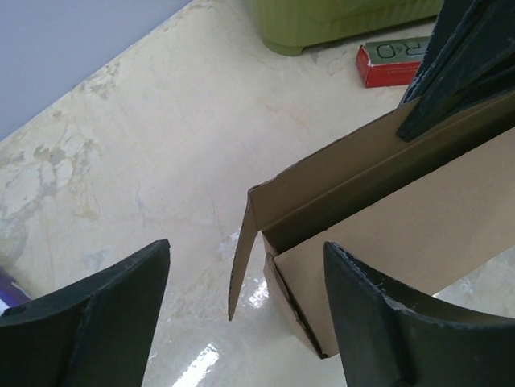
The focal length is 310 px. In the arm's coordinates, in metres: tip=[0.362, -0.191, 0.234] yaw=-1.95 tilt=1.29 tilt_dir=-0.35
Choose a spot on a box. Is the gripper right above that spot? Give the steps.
Box: pixel (390, 62)
Spot straight below the gripper: (268, 303)
Gap right in the picture ≈ 0.171 m
Gap up in the picture ≈ 0.303 m
Picture right, in the arm's axes = (cos(yaw), sin(yaw)) = (cos(-1.95), sin(-1.95)) = (-0.370, -0.929)
Picture up, in the arm's axes = (-sin(yaw), cos(yaw)) = (0.929, -0.370)
Move = gap right × picture right + gap up × picture up = 0.171 × (-0.370, -0.929) + 0.303 × (0.929, -0.370) = (0.218, -0.271) m
New position = tip + move = (0.362, -0.191) + (0.218, -0.271) = (0.580, -0.462) m
Distance to move = √(0.218² + (-0.271)²) = 0.348 m
Lined up (within 0.02 m)? 0.348 ≥ 0.02, so no
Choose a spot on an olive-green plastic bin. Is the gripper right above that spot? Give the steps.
Olive-green plastic bin: pixel (292, 26)
Spot straight below the gripper: (268, 303)
Gap right in the picture ≈ 0.040 m
Gap up in the picture ≈ 0.353 m
Picture right, in the arm's axes = (cos(yaw), sin(yaw)) = (cos(-1.95), sin(-1.95)) = (-0.370, -0.929)
Picture up, in the arm's axes = (-sin(yaw), cos(yaw)) = (0.929, -0.370)
Move = gap right × picture right + gap up × picture up = 0.040 × (-0.370, -0.929) + 0.353 × (0.929, -0.370) = (0.313, -0.168) m
New position = tip + move = (0.362, -0.191) + (0.313, -0.168) = (0.675, -0.359) m
Distance to move = √(0.313² + (-0.168)²) = 0.355 m
Lined up (within 0.02 m)? 0.355 ≥ 0.02, so no
